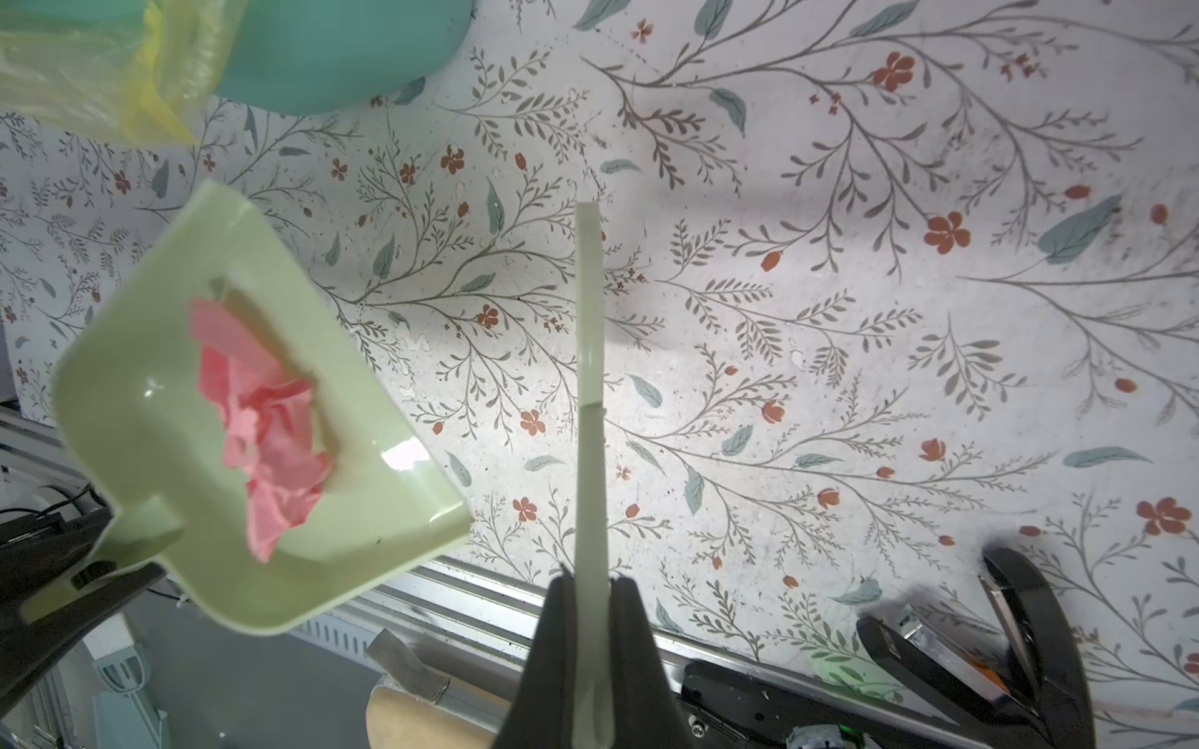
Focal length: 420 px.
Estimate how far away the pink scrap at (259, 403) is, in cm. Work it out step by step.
True size ≈ 7.3 cm
Edges: (230, 313), (299, 525)
Size in pixels = sqrt((299 - 230)^2 + (525 - 313)^2) = 223 px
Distance from the camera = focal length * true size / size in pixels = 420 * 7.3 / 223 = 13.7 cm
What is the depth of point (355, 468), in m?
0.156
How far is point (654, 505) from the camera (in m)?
0.276
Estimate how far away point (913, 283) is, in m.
0.212
